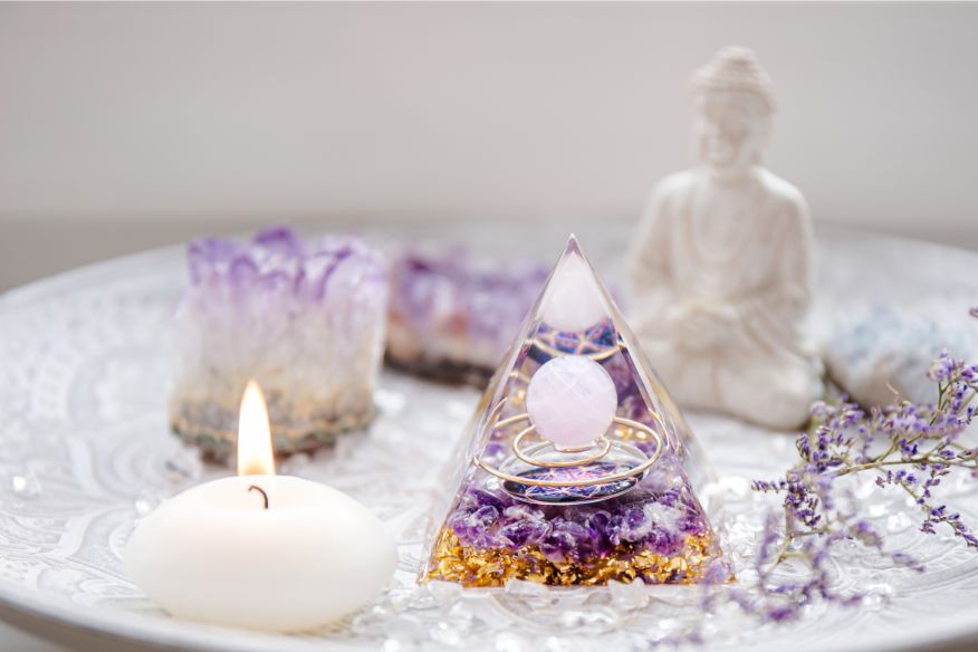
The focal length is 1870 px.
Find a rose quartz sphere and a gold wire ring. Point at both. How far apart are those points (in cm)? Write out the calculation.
Rose quartz sphere: at (571, 401), depth ≈ 32.5 cm
Gold wire ring: at (579, 481), depth ≈ 32.8 cm
Gap in the image plane ≈ 1.4 cm
Depth gap = 32.8 - 32.5 = 0.3 cm
Straight-line distance = sqrt(gap in the image plane^2 + depth gap^2) = sqrt(1.4^2 + 0.3^2) = 1.4 cm
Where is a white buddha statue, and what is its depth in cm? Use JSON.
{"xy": [728, 265], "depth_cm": 42.4}
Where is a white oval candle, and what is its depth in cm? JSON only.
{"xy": [259, 544], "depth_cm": 30.2}
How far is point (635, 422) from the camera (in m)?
0.349
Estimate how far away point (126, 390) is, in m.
0.423
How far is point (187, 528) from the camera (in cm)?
30.5
